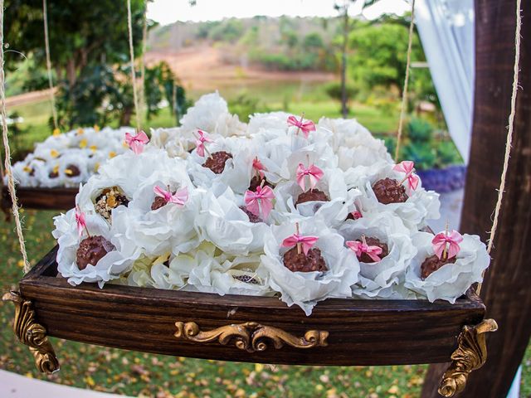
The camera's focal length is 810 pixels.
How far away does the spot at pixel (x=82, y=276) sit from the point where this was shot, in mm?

739 millimeters.

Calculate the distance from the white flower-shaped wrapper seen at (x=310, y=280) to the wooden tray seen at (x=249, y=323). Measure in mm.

78 millimeters.

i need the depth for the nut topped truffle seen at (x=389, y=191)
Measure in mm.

806 millimeters.

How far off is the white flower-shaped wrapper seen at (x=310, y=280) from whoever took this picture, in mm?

695 millimeters.

